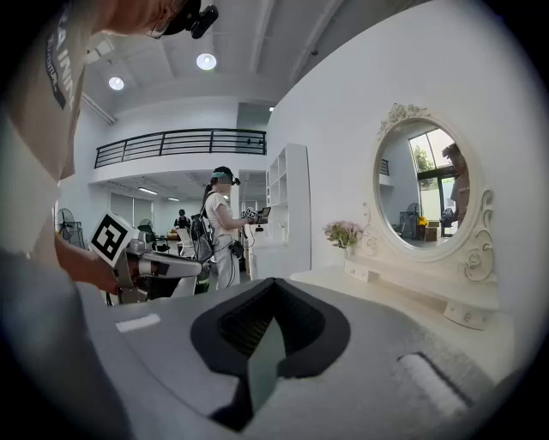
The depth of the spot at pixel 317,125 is 1080 mm.
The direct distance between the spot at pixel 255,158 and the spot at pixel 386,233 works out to 3301 mm.
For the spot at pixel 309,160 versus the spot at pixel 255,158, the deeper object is the spot at pixel 255,158.
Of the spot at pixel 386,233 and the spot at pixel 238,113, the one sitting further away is the spot at pixel 238,113.
